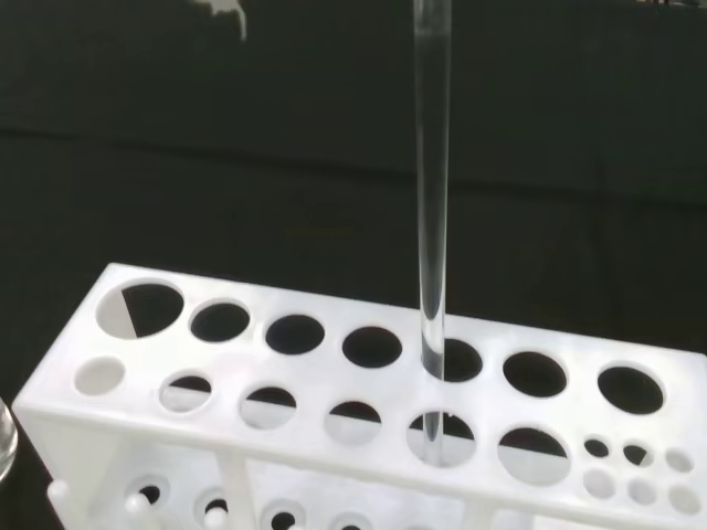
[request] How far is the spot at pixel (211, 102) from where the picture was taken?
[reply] 20.8 inches
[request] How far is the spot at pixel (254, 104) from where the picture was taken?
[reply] 20.7 inches
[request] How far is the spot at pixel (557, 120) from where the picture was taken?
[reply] 20.1 inches
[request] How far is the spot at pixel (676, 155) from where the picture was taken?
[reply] 18.8 inches
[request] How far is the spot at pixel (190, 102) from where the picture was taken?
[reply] 20.8 inches
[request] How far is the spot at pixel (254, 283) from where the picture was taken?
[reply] 15.1 inches
